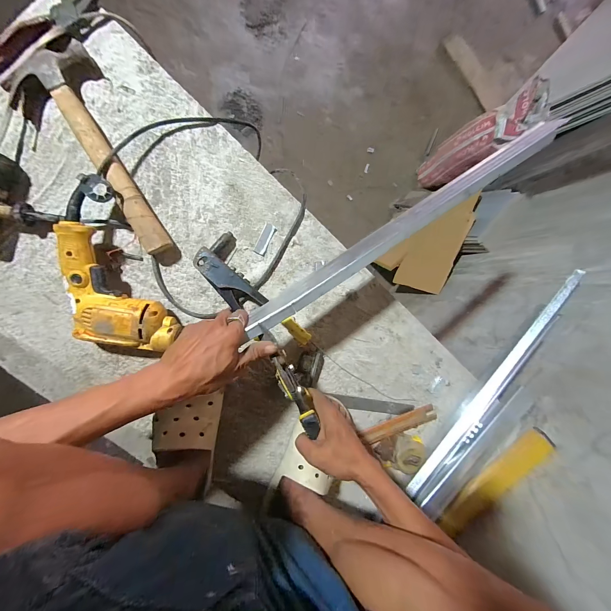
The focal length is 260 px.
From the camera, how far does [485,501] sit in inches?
19.21

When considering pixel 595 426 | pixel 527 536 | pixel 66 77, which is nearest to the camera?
pixel 66 77

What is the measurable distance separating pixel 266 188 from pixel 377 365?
39.7 cm

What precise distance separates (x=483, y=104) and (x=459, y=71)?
0.998 feet

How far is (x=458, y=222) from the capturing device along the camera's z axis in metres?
1.173

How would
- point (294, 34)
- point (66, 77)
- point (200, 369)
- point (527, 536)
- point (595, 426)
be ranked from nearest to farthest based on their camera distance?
1. point (200, 369)
2. point (66, 77)
3. point (527, 536)
4. point (595, 426)
5. point (294, 34)

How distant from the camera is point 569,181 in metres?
1.183

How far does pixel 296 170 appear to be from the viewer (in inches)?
70.36

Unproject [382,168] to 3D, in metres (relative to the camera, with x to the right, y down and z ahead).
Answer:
(0.553, -0.978, 1.852)

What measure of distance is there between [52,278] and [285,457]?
1.628ft

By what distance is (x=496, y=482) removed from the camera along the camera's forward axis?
19.67 inches

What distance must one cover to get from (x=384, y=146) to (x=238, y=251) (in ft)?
6.212

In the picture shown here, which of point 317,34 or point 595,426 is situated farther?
point 317,34

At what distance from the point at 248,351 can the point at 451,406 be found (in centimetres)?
46.1

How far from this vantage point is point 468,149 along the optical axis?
131.8 cm

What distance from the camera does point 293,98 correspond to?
173.4cm

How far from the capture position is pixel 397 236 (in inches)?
14.75

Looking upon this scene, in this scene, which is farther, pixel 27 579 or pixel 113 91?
pixel 113 91

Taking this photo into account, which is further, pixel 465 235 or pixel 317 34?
pixel 317 34

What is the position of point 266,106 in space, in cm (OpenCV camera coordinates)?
(-26.3, -133.5, 173.1)

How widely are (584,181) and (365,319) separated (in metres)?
1.394

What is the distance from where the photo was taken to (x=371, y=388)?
516 millimetres

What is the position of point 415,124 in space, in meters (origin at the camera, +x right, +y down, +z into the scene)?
(0.801, -1.315, 1.877)
